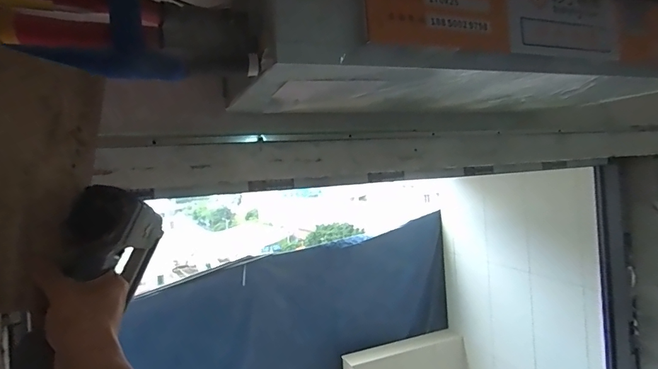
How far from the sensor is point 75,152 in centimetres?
42.2

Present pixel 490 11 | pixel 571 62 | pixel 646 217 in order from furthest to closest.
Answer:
1. pixel 646 217
2. pixel 571 62
3. pixel 490 11

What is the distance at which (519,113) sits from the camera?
134.0 cm

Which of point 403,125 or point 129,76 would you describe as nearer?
point 129,76

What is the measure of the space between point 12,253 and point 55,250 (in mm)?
37

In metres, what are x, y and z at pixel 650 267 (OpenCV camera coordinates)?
(1.410, 0.360, 1.852)

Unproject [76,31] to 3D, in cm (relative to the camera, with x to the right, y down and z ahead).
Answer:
(-40.3, -24.5, 59.7)

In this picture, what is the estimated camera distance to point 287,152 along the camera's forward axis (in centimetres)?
110.1

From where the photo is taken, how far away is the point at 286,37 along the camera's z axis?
60.3 centimetres

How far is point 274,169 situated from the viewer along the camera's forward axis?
1.101 meters

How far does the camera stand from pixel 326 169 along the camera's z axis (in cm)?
119.3

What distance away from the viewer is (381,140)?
1213mm

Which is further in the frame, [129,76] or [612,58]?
[612,58]

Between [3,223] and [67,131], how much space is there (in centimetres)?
11.1

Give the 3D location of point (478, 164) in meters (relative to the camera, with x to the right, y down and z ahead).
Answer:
(0.539, -0.077, 1.468)

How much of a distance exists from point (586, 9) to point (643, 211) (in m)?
1.429

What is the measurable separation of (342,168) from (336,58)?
591 millimetres

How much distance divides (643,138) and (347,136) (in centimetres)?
138.7

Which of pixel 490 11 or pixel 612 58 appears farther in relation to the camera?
pixel 612 58

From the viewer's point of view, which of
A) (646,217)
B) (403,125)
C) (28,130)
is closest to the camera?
(28,130)

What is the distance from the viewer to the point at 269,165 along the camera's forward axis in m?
1.082

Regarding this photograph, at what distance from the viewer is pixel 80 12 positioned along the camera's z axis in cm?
58.9

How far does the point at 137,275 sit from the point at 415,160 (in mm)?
969
